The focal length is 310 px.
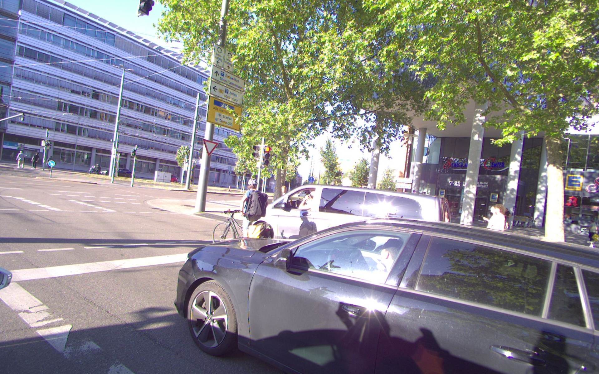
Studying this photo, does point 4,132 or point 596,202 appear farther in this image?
point 4,132

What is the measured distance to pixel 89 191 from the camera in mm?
18321

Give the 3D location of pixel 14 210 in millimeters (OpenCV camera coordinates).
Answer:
(-8283, 413, 8896)

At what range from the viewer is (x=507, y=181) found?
99.8 feet

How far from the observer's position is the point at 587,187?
30545 mm

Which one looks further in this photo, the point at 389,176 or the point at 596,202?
the point at 389,176

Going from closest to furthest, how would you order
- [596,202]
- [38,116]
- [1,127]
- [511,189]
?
[511,189] < [596,202] < [1,127] < [38,116]

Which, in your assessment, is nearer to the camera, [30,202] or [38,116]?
[30,202]

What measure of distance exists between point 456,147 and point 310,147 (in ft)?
100

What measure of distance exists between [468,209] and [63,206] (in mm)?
24039

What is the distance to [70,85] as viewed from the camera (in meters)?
50.7

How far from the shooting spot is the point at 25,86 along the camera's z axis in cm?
4656

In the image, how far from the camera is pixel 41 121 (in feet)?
159

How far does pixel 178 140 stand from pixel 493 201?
60231mm

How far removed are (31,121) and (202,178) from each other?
33.1 meters

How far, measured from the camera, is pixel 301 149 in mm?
14977

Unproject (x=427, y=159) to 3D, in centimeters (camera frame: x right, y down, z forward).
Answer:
(1652, -452, 4007)

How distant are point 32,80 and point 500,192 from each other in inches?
2567

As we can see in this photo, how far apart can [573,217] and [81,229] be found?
40.9m

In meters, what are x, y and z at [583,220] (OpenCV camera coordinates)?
(28.13, 2.38, 30.60)

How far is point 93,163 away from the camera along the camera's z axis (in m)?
54.8

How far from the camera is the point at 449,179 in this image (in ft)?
113

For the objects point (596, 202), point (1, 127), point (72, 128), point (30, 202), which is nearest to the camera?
point (30, 202)
